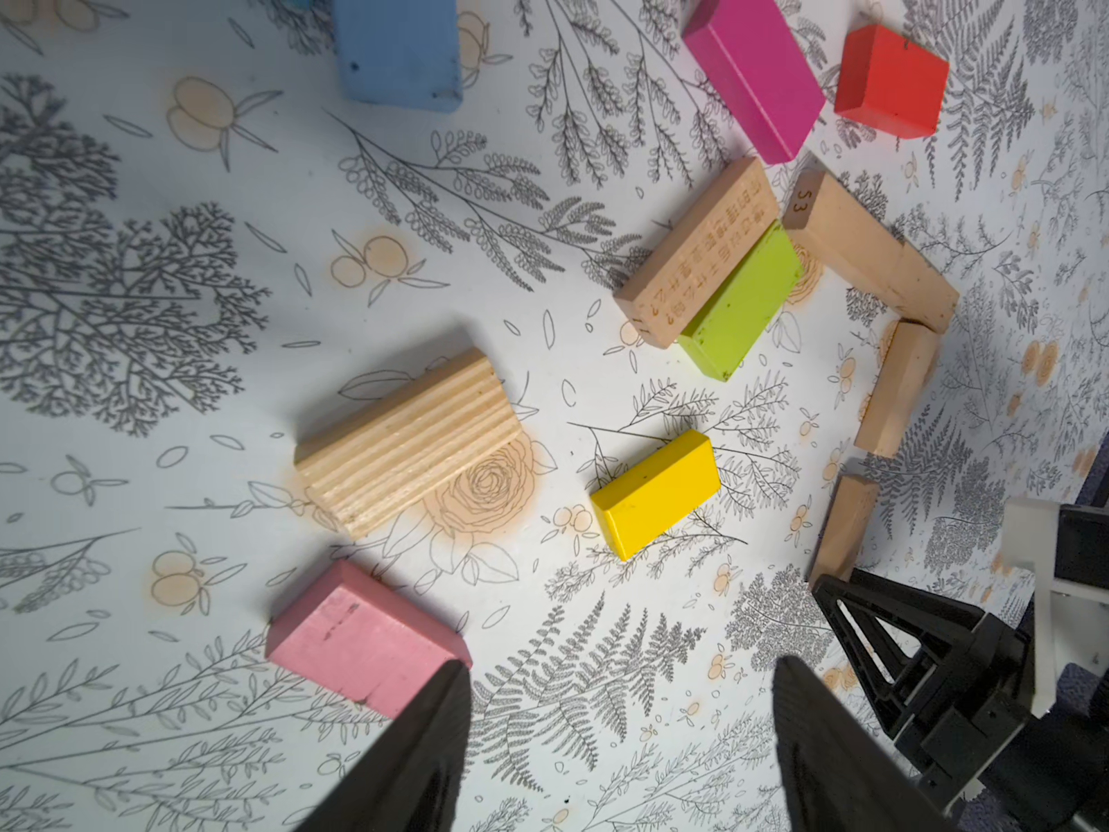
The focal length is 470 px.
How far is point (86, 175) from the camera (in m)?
0.10
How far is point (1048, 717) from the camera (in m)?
0.23
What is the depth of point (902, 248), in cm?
24.1
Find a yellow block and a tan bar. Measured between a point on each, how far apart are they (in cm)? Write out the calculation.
Yellow block: at (655, 494), depth ≈ 19.9 cm
Tan bar: at (873, 251), depth ≈ 22.9 cm
Gap across the image ≈ 15.3 cm
Depth gap = 22.9 - 19.9 = 3.0 cm
Total distance = √(gap across the image² + depth gap²) = √(15.3² + 3.0²) = 15.6 cm
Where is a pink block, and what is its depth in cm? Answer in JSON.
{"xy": [360, 643], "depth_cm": 14.9}
